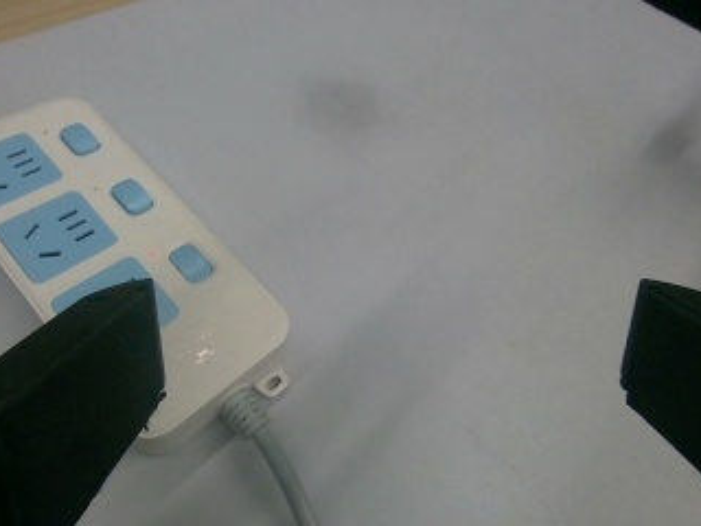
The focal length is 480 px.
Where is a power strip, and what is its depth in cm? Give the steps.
Location: (86, 226)
Edge pixels: (42, 317), (185, 208)
Size in pixels = sqrt((185 - 42)^2 + (317 - 208)^2) = 180 px
Actual size ≈ 6.9 cm
Depth = focal length * actual size / size in pixels = 480 * 6.9 / 180 = 18.4 cm
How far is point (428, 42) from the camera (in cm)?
36.5
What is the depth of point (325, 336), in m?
0.220
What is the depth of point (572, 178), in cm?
31.5
